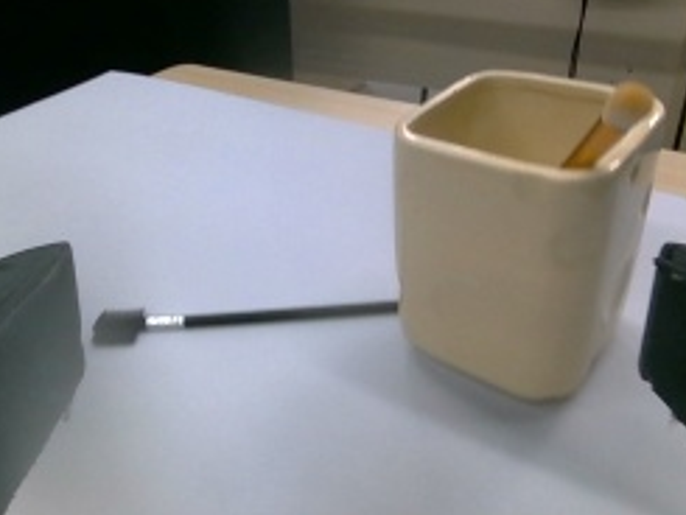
(1) How long is the cup at 516,228, measured along its longest visible side?
Solution: 132mm
(2) How wide do my fingers need to spread to hold the cup at 516,228?
Solution: 92mm
